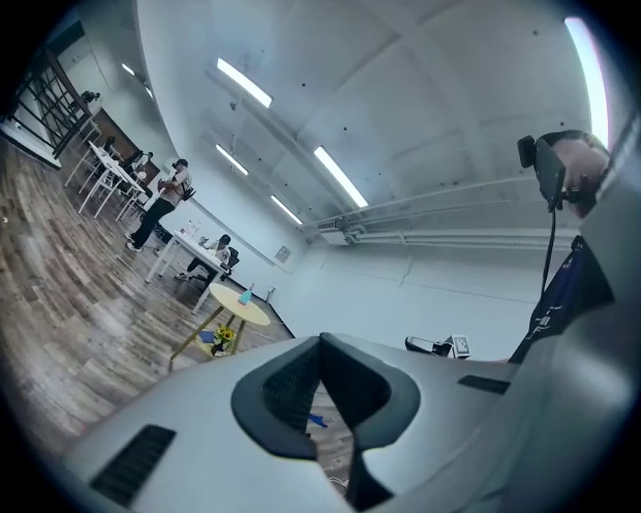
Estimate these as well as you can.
Between pixel 343,310 and pixel 308,195, how far is it?
(A) 16.46 meters
(B) 3.60 meters
(C) 1.68 meters
(D) 7.70 meters
Answer: (B)
Give the depth of pixel 199,141 relative to the camera.
(A) 7.10 meters
(B) 2.39 meters
(C) 4.12 meters
Answer: (C)
depth from camera for pixel 316,238
(A) 13.89 meters
(B) 6.67 meters
Answer: (B)
How much distance separates the camera from pixel 227,215?
(A) 2.69 meters
(B) 1.37 meters
(C) 5.31 meters
Answer: (C)
What depth would a depth sensor at the camera report for pixel 308,195?
(A) 4.81 meters
(B) 2.52 meters
(C) 9.19 meters
(D) 17.56 meters
Answer: (A)
Say how far pixel 293,138 is from pixel 199,141.
(A) 1.68 meters
(B) 2.72 meters
(C) 4.40 meters
Answer: (C)
Estimate the distance from the camera to pixel 293,138.
(A) 1.66 meters
(B) 5.46 meters
(C) 3.01 meters
Answer: (C)
From this vantage point, how far off is pixel 427,288?
(A) 13.14 meters
(B) 2.38 meters
(C) 4.21 meters
(D) 7.43 meters
Answer: (B)
